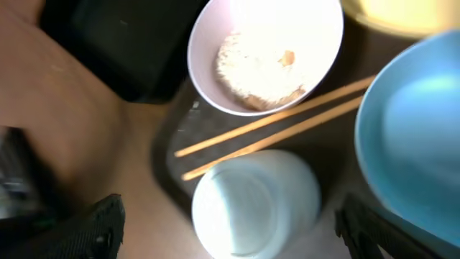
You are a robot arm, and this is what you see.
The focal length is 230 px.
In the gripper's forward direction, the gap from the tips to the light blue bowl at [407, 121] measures 3.3in.
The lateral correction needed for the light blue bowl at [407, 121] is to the right.
